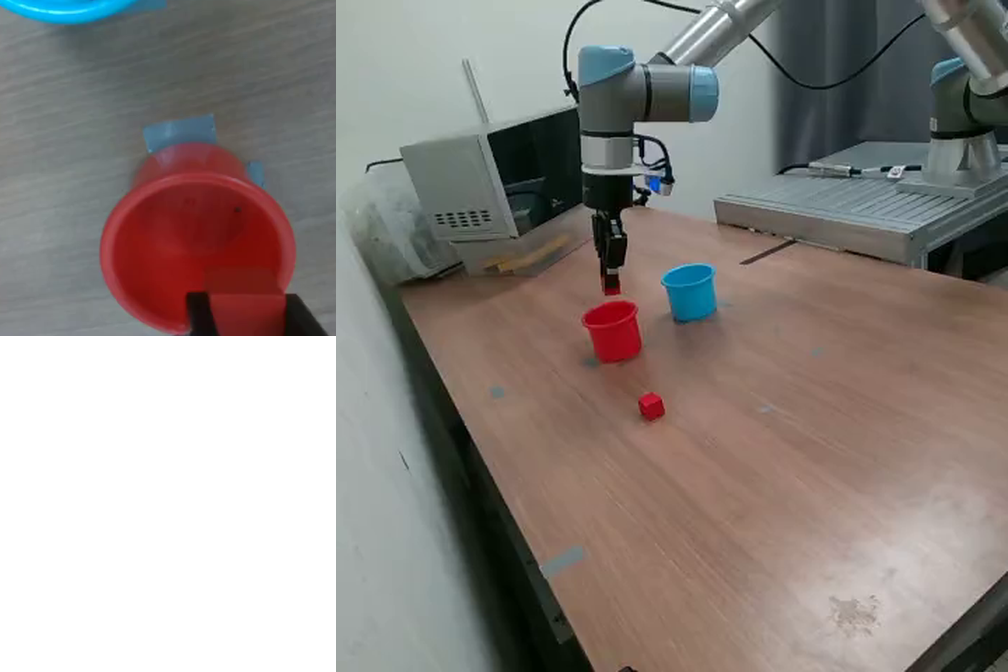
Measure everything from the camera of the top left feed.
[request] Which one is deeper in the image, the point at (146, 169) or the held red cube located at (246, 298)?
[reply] Farther: the point at (146, 169)
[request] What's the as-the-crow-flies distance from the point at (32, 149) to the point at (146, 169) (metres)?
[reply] Roughly 0.08m.
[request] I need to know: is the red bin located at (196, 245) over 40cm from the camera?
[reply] no
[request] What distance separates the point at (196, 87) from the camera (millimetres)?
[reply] I'd estimate 258mm.
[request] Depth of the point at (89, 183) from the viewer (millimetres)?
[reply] Around 282mm.
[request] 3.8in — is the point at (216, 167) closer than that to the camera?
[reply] no
